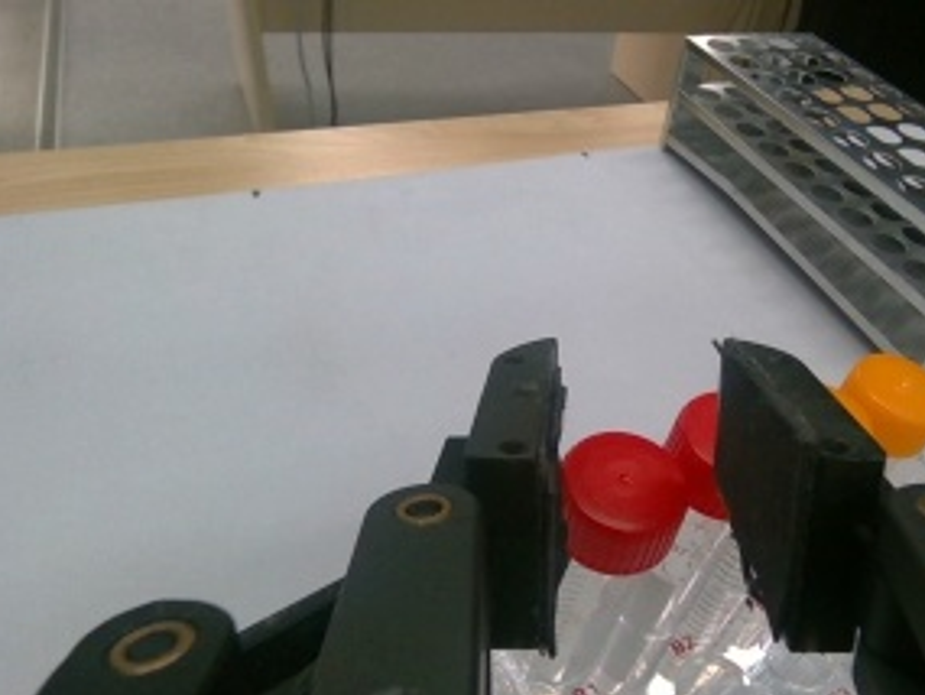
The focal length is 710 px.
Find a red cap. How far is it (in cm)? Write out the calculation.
Location: (621, 479)
Endpoints: (619, 432), (631, 574)
Size in pixels = √((631 − 619)² + (574 − 432)²) = 143 px
Real size ≈ 1.9 cm
Distance from the camera = focal length × real size ÷ size in pixels = 710 × 1.9 ÷ 143 = 9.4 cm
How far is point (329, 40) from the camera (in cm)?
143.0
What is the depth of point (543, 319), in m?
0.332
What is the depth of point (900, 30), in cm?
131.4
